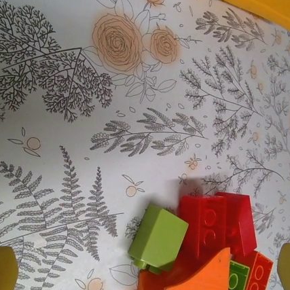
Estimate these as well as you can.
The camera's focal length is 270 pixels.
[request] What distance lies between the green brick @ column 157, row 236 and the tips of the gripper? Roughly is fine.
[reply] approximately 9 centimeters
